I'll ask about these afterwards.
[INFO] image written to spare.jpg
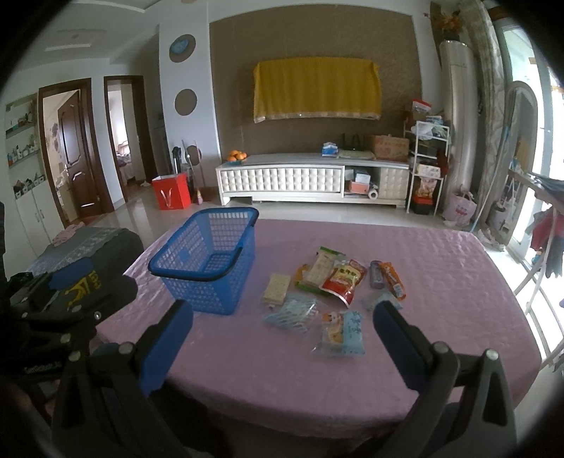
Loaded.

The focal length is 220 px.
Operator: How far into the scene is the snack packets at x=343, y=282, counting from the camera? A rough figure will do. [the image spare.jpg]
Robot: 0.4 metres.
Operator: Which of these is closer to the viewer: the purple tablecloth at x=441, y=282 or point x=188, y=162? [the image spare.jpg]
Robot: The purple tablecloth at x=441, y=282.
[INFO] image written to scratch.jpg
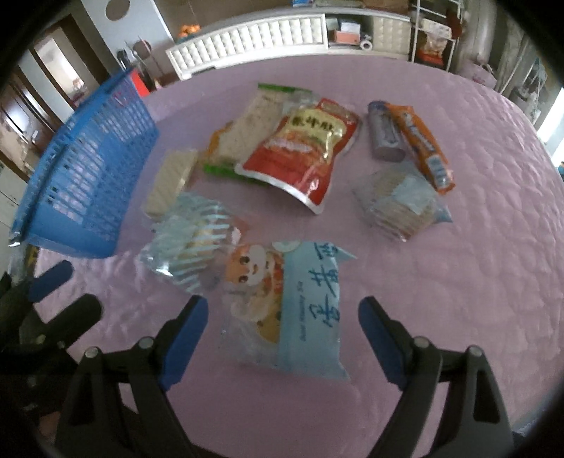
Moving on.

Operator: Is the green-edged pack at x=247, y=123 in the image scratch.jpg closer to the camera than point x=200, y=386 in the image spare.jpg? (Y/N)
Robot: Y.
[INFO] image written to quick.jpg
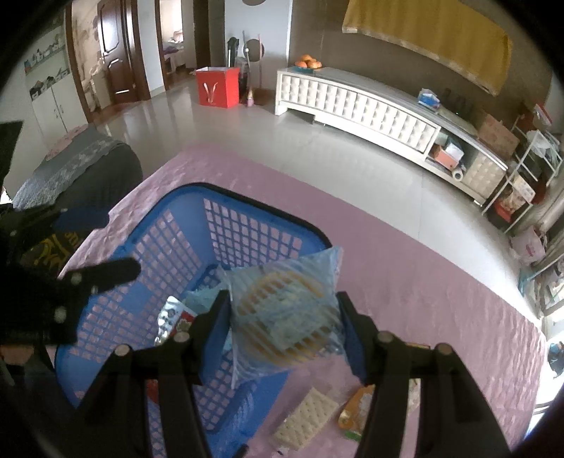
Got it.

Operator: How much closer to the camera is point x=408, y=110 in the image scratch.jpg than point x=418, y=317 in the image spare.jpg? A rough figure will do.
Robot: 0.2 metres.
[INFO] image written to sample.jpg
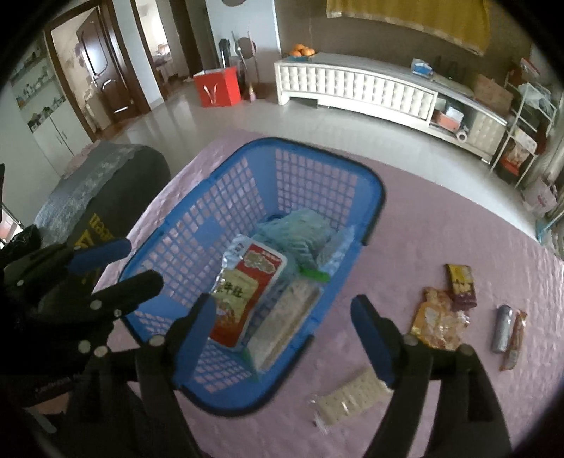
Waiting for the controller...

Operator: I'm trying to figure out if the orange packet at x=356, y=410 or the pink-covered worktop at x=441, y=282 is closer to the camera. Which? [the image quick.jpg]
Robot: The orange packet.
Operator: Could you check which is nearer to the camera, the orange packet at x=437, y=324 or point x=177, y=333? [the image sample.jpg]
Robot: Point x=177, y=333.
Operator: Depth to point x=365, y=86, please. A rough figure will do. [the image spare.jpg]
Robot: 1.4 metres.
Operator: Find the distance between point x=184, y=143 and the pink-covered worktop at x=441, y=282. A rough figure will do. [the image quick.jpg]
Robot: 1.5 metres.
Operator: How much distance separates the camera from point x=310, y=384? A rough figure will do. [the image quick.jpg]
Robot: 0.2 metres.
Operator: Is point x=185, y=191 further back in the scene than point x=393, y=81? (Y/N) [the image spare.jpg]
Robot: Y.
